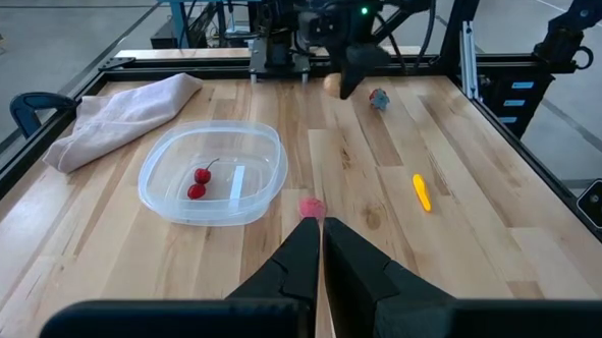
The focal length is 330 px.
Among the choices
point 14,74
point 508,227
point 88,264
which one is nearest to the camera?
point 88,264

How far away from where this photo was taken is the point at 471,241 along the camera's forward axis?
0.374 m

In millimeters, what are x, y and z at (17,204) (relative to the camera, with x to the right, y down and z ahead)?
(-360, 45, 408)

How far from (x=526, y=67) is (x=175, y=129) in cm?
73.8

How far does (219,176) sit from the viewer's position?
456mm

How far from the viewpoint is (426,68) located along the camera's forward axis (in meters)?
0.723

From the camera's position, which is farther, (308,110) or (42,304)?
(308,110)

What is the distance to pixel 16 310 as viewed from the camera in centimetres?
30.2

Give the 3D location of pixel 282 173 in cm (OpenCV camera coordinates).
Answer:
(-2.5, 0.6, 44.4)

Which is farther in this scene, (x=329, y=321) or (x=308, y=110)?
(x=308, y=110)

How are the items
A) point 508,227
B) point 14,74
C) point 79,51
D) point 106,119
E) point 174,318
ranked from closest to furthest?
point 174,318, point 508,227, point 106,119, point 14,74, point 79,51

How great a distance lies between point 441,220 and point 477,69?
16.36 inches

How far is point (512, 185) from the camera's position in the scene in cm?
44.8

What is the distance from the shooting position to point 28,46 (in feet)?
10.960

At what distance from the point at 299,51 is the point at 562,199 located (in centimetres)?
52.4

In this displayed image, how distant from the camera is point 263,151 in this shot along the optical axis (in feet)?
1.650

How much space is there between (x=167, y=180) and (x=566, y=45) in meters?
0.829

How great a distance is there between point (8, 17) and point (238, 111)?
17.090 feet

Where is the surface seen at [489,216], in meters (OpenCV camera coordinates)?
(0.231, 0.058, 0.404)

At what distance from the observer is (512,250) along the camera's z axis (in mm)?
365

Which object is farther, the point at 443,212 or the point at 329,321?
the point at 443,212

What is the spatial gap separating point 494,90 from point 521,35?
2973 millimetres

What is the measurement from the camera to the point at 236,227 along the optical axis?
1.264ft
